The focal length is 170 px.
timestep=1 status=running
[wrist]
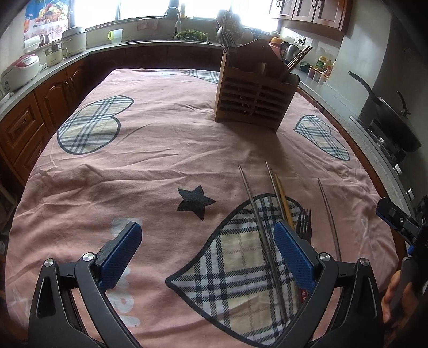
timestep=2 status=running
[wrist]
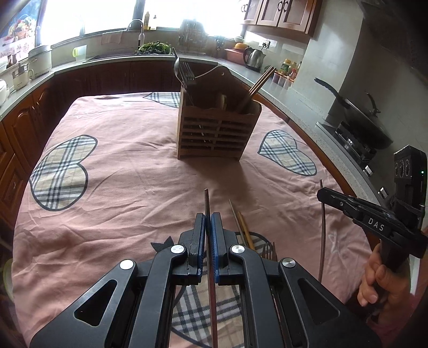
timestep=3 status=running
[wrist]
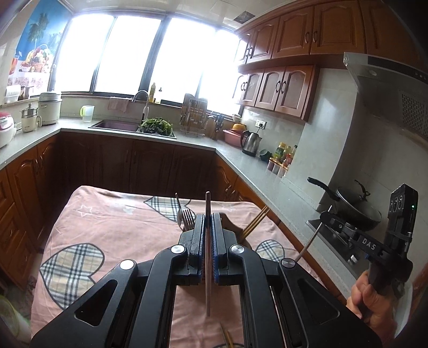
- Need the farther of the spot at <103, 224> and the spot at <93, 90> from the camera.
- the spot at <93, 90>
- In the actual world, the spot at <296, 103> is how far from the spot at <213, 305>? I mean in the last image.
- approx. 120.7 centimeters
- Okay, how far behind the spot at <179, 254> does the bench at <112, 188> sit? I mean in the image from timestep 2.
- approx. 17.7 centimeters
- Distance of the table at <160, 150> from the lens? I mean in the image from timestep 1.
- approx. 24.1 centimeters
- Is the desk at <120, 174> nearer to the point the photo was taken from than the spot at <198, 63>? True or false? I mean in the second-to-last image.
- true
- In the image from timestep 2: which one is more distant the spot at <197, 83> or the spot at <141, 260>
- the spot at <197, 83>
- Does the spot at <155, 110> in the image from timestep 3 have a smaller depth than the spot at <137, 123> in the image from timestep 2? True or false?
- false
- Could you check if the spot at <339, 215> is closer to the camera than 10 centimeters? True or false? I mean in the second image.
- false
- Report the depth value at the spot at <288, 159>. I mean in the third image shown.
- approx. 122.4 centimeters
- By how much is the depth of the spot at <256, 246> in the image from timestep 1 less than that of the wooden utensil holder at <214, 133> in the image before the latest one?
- 13.7 centimeters
